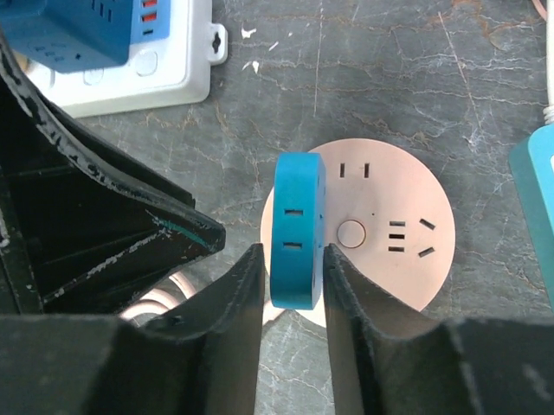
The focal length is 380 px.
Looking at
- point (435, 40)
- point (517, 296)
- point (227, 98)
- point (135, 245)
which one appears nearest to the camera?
point (135, 245)

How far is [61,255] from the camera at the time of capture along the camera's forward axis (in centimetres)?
12.4

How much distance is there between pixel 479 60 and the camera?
0.669ft

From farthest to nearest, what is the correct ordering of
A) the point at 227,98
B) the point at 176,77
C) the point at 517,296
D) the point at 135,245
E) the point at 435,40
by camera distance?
1. the point at 227,98
2. the point at 176,77
3. the point at 435,40
4. the point at 517,296
5. the point at 135,245

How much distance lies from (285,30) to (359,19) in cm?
4.8

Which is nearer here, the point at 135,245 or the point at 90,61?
the point at 135,245

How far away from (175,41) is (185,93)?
0.105 ft

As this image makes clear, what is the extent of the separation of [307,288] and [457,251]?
99 millimetres

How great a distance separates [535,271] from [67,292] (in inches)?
8.35

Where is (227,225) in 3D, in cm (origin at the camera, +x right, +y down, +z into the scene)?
(-3.2, 1.2, 24.6)

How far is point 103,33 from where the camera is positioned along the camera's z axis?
22.6 centimetres

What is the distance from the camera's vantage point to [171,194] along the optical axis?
0.590 feet

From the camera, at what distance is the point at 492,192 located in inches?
7.71

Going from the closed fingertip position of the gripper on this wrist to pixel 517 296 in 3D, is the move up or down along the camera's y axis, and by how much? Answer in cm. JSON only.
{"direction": "down", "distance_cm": 3.0}

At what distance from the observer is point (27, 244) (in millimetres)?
114

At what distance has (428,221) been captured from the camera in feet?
0.584

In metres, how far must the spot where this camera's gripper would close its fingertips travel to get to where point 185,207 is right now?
0.047

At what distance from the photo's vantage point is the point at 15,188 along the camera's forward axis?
10.3cm

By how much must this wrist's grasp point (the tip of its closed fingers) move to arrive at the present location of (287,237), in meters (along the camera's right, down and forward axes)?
(-0.002, -0.005, 0.003)

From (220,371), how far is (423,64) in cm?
21.1

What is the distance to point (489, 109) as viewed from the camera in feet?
0.656

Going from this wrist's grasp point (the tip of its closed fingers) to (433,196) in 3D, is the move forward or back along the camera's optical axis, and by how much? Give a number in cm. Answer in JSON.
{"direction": "forward", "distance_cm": 2.9}

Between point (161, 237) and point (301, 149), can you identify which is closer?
point (161, 237)

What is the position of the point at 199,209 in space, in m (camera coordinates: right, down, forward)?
(-0.051, 0.001, 0.254)

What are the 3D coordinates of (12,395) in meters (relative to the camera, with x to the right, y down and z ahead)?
(-0.022, 0.015, 0.032)

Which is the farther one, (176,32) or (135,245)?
(176,32)

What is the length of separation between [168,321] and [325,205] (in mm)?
129
